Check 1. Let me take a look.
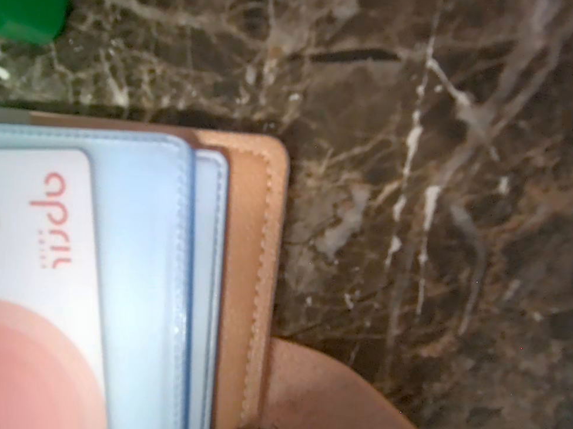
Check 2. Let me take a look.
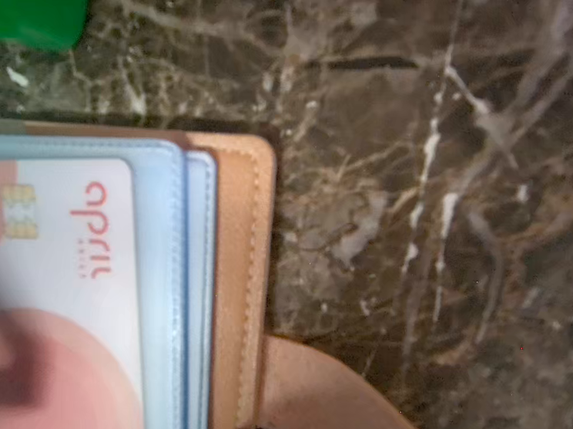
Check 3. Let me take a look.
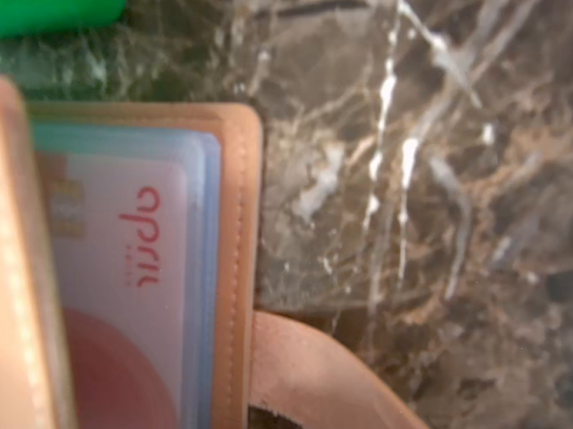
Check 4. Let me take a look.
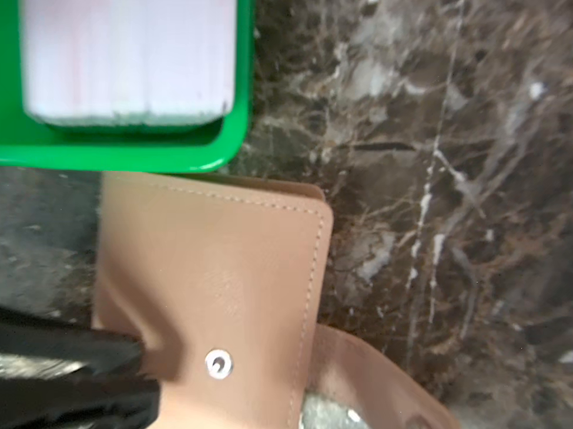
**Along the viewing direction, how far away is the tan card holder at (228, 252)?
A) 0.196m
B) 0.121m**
B)

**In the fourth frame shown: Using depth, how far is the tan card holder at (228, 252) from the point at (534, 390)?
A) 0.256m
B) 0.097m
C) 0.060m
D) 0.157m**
B)

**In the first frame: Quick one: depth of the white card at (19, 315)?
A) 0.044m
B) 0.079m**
B)

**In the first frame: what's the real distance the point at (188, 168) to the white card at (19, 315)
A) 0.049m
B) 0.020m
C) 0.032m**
A)

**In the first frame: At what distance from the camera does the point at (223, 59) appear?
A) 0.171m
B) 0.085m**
B)

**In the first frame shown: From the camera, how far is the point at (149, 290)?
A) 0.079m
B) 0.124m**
A)

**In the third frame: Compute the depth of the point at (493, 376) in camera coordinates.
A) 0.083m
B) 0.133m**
A)

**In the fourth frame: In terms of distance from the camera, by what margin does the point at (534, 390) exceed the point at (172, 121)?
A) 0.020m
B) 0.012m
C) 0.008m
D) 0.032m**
D)

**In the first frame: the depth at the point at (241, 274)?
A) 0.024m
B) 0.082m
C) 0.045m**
B)

